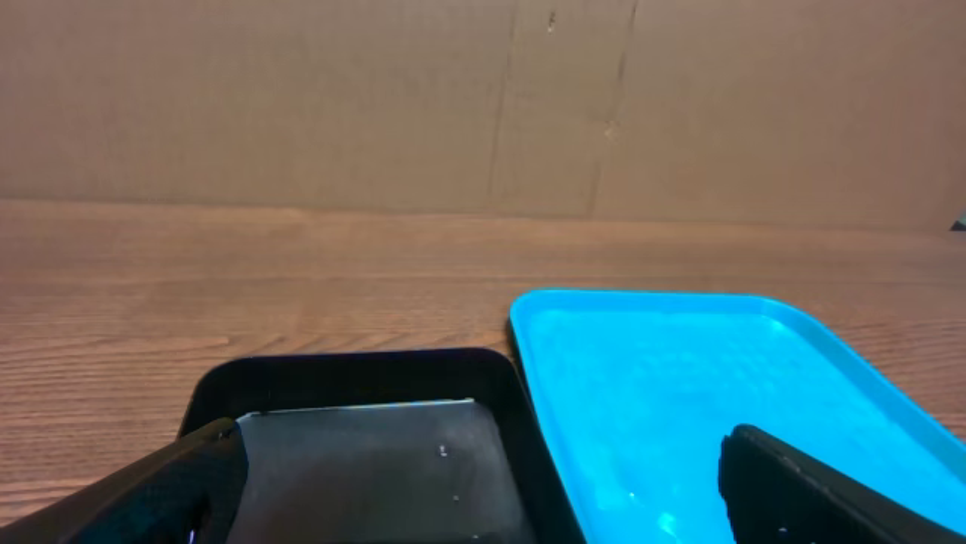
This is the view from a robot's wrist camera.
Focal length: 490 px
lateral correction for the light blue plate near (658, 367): Right.
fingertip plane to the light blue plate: 25.4cm.
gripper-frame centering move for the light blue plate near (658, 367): 14.2cm right, 17.2cm down.
